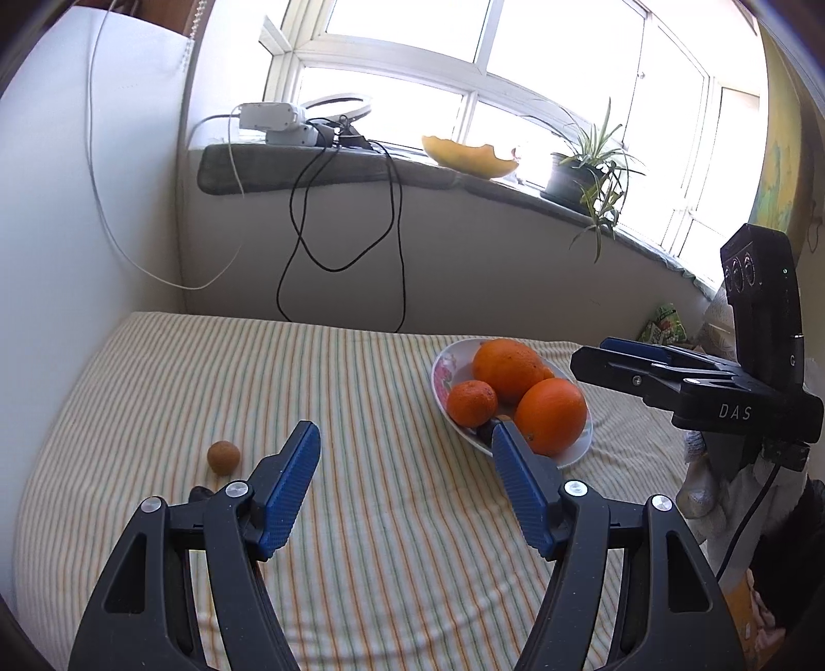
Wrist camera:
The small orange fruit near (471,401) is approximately 4 cm in width.
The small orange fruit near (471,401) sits 23 cm from the camera.
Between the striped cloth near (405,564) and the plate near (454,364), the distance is 20 cm.
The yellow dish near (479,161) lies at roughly 45 cm from the camera.
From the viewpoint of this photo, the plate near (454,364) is 32 cm away.
